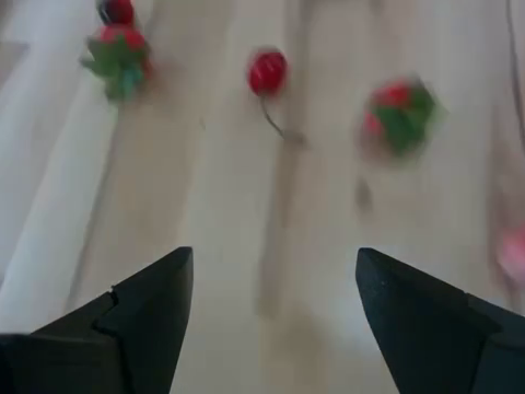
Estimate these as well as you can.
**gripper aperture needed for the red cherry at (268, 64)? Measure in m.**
0.021 m.

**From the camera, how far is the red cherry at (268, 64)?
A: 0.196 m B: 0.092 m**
A

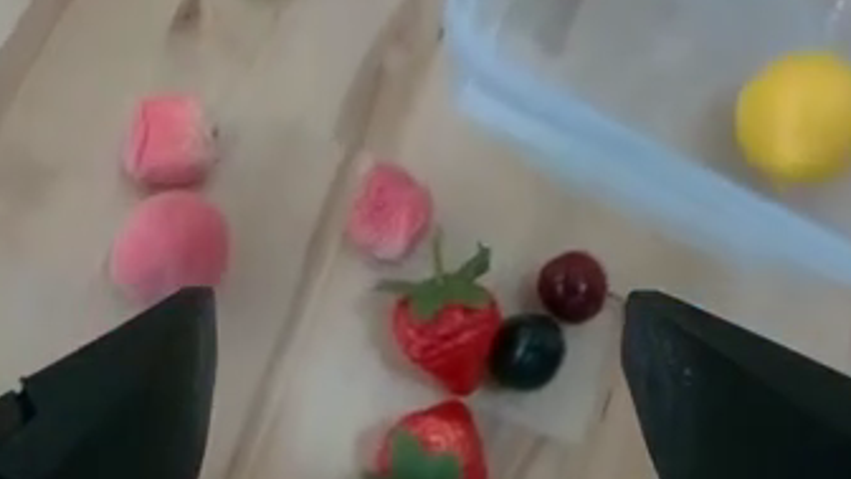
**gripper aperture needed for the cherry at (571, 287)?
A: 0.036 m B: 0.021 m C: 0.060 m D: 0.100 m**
B

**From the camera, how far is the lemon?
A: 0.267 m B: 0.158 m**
A

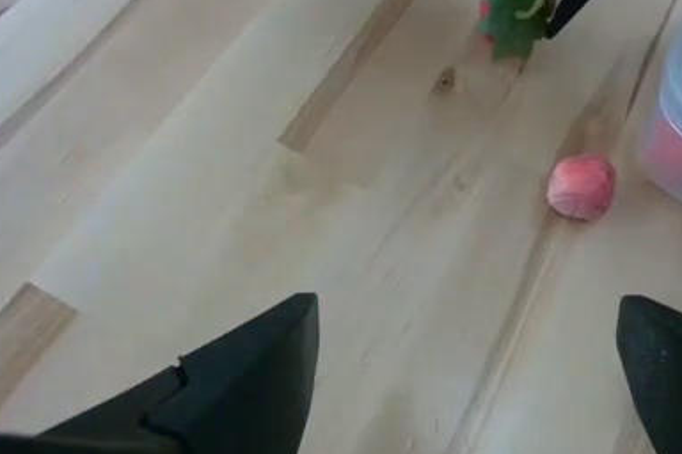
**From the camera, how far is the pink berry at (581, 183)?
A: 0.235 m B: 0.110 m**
A

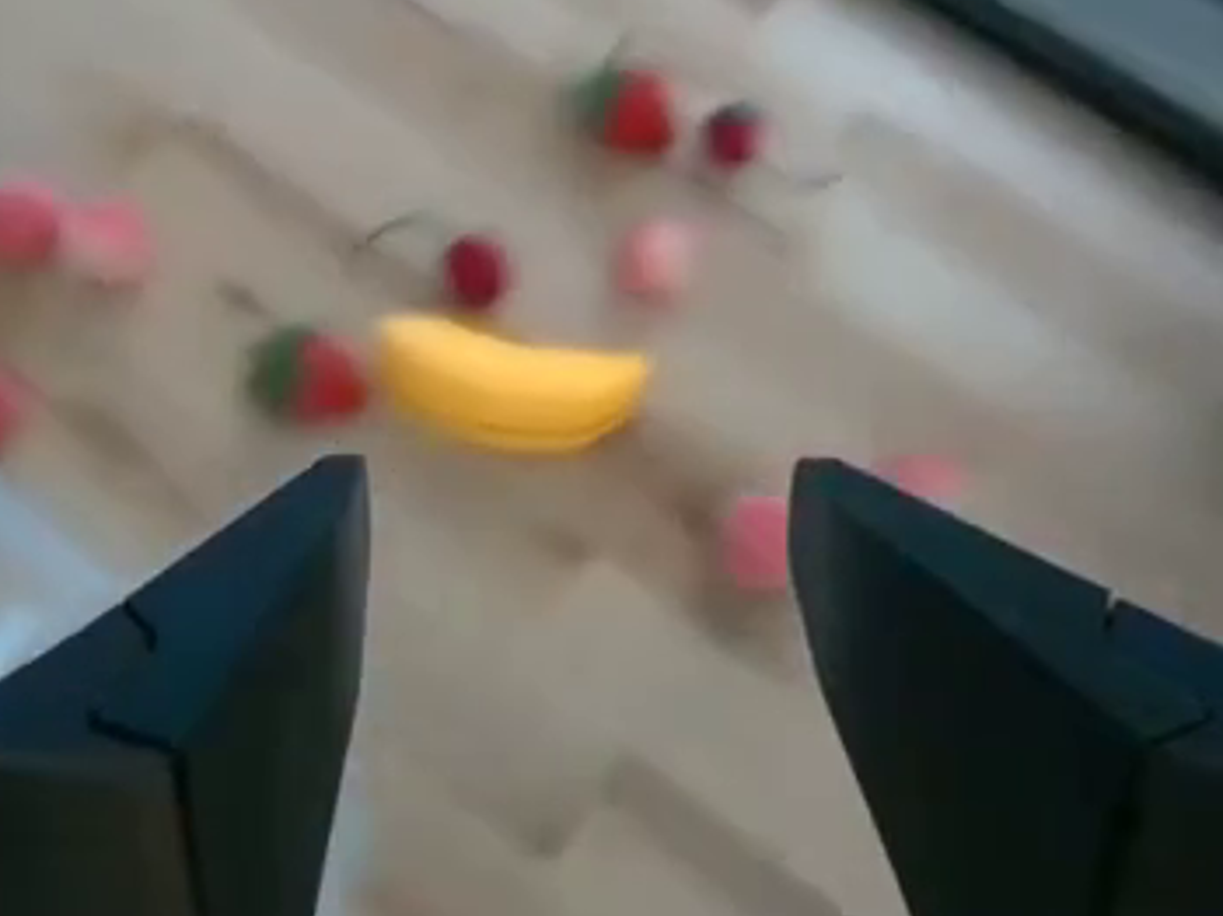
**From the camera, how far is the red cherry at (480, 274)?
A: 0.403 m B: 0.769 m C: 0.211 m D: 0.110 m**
A

